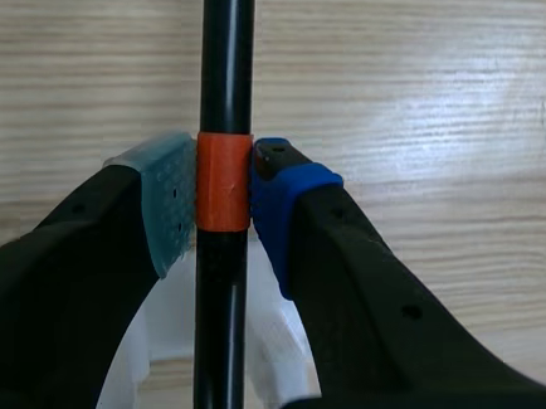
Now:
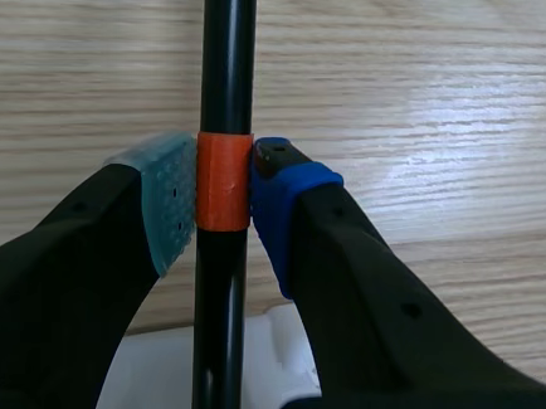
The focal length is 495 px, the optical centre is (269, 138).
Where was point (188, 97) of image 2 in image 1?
[189, 42]
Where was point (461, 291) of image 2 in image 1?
[443, 229]
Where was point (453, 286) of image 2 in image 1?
[435, 224]
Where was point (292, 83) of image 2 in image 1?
[288, 31]
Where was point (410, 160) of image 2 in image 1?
[397, 105]
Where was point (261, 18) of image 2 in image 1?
out of view
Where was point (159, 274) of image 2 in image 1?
on the gripper
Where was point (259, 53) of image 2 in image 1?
[258, 3]
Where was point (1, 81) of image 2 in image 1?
[26, 25]
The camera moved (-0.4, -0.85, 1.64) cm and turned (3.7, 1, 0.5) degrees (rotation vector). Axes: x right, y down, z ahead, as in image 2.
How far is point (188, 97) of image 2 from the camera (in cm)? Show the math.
In image 1: (189, 42)
Lens distortion: small
With the camera's turn undone = (189, 42) rotated by (-3.7, -1, -0.5) degrees = (180, 75)
Shift in y = 75 − 97 = -22 px
Pixels from centre = 75 − 138 = -63 px
Depth = (focal length × move down − pixels from centre × move ahead) / shift = (495 × (-0.85) − (-63) × 1.64) / (-22) = (-420.75 − (-103.32)) / (-22) = -317.43 / (-22) = 14.4 cm
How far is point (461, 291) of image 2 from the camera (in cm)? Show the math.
In image 1: (443, 229)
Lens distortion: small
With the camera's turn undone = (443, 229) rotated by (-3.7, -1, -0.5) degrees = (437, 260)
Shift in y = 260 − 291 = -31 px
Pixels from centre = 260 − 138 = 122 px
Depth = (focal length × move down − pixels from centre × move ahead) / shift = (495 × (-0.85) − 122 × 1.64) / (-31) = (-420.75 − 200.08) / (-31) = -620.83 / (-31) = 20.0 cm
